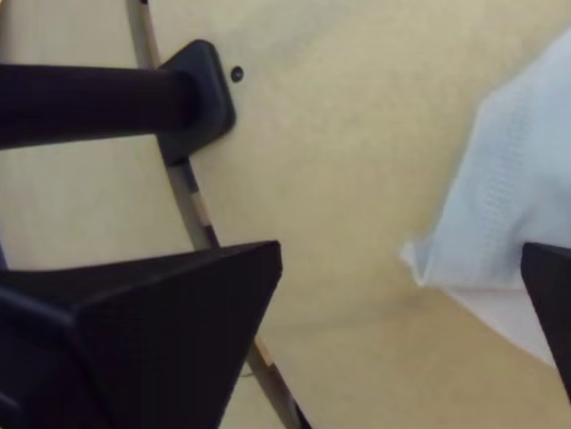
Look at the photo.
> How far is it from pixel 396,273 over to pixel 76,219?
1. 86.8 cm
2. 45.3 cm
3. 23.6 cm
3.
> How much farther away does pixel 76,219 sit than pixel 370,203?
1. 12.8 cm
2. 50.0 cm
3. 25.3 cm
1.
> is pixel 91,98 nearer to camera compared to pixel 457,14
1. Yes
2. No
2.
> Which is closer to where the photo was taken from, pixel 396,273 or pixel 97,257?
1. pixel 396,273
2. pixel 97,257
1.
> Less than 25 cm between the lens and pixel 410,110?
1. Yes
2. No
1.
